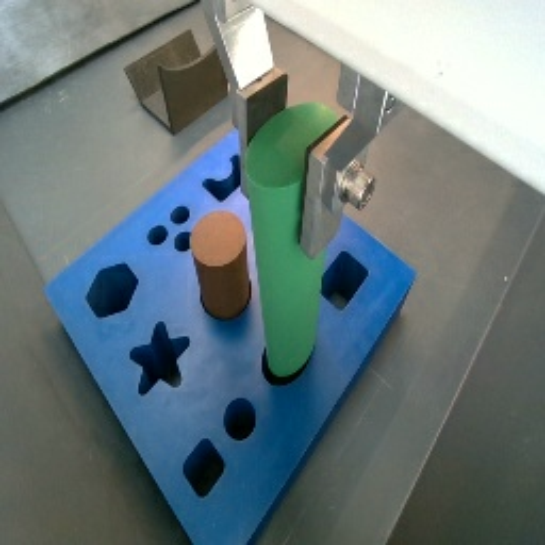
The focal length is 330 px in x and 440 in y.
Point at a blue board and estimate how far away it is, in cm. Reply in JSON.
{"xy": [190, 390], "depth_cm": 24.3}
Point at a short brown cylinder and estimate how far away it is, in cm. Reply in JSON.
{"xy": [218, 241], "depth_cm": 23.9}
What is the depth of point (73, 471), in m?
0.22
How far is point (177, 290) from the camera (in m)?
0.28
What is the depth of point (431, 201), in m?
0.40
